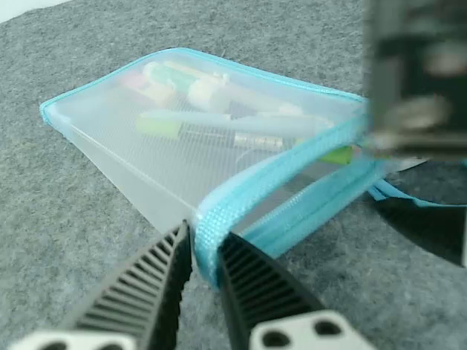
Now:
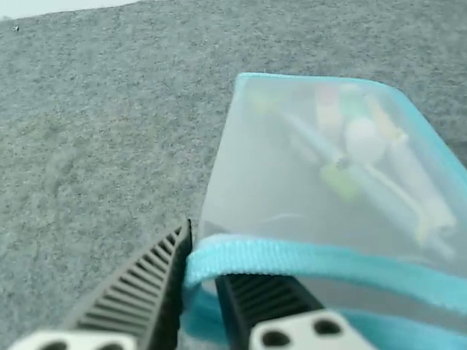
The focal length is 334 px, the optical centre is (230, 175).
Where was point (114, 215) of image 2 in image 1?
[34, 243]
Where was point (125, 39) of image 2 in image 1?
[16, 55]
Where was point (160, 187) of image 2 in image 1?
[77, 202]
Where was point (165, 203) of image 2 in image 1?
[85, 218]
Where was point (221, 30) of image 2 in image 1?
[116, 25]
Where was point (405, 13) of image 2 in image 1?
out of view
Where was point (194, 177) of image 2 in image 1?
[109, 184]
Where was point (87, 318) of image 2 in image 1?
on the gripper
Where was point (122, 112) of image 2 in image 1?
[25, 134]
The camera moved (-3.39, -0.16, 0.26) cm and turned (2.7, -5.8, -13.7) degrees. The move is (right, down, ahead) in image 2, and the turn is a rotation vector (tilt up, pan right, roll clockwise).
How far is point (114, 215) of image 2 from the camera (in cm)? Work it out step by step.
Match in image 1: (34, 243)
Lens distortion: small
With the camera's turn undone = (34, 243) rotated by (-2.7, 5.8, 13.7) degrees = (64, 213)
Disparity in x = 64 - 114 = -50 px
Pixels from centre = 64 - 230 = -166 px
Depth = (focal length * move right - pixels from centre * move ahead) / disparity = (334 * (-3.39) - (-166) * 0.26) / (-50) = (-1132.26 - (-43.16)) / (-50) = -1089.1 / (-50) = 21.8 cm
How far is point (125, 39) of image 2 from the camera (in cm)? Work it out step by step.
Match in image 1: (16, 55)
Lens distortion: small
With the camera's turn undone = (16, 55) rotated by (-2.7, 5.8, 13.7) degrees = (93, 38)
Disparity in x = 93 - 125 = -32 px
Pixels from centre = 93 - 230 = -137 px
Depth = (focal length * move right - pixels from centre * move ahead) / disparity = (334 * (-3.39) - (-137) * 0.26) / (-32) = (-1132.26 - (-35.62)) / (-32) = -1096.64 / (-32) = 34.3 cm
